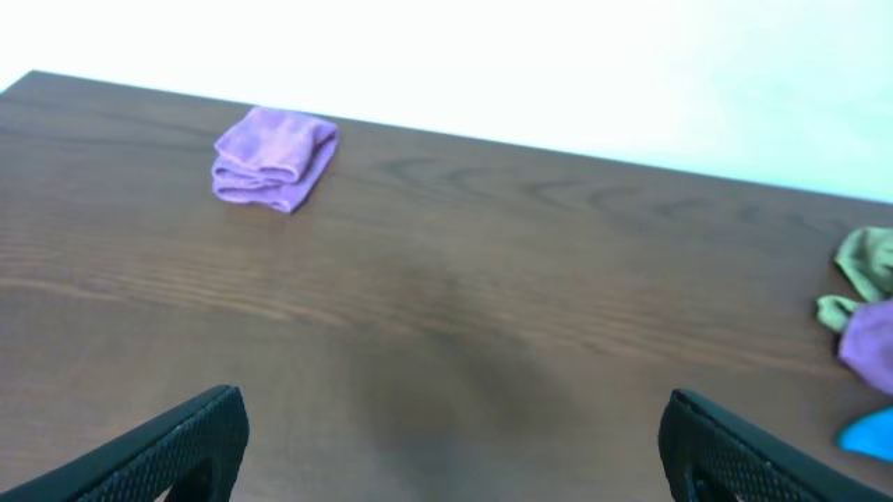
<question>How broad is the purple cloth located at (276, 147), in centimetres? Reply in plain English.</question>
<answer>The physical width of the purple cloth located at (276, 147) comes out to 12.2 centimetres.</answer>
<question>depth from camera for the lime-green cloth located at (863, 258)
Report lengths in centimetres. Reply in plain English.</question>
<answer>The picture puts the lime-green cloth located at (863, 258) at a depth of 61.9 centimetres.</answer>
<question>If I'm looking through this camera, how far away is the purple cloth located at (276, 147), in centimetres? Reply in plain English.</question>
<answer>The distance from the camera to the purple cloth located at (276, 147) is 53.8 centimetres.</answer>
